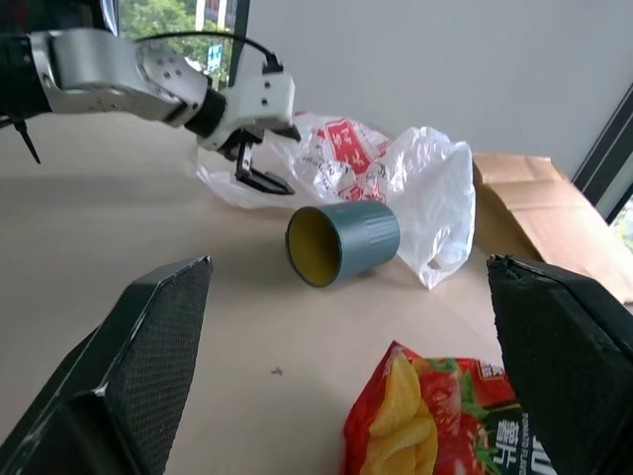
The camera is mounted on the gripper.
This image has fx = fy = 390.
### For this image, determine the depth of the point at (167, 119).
It's 35.8 centimetres away.

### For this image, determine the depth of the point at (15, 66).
It's 28.2 centimetres away.

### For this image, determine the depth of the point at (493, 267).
It's 9.7 centimetres away.

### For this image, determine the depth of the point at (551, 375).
It's 7.2 centimetres away.

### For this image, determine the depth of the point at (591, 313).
It's 6.6 centimetres away.

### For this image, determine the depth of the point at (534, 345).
It's 7.8 centimetres away.

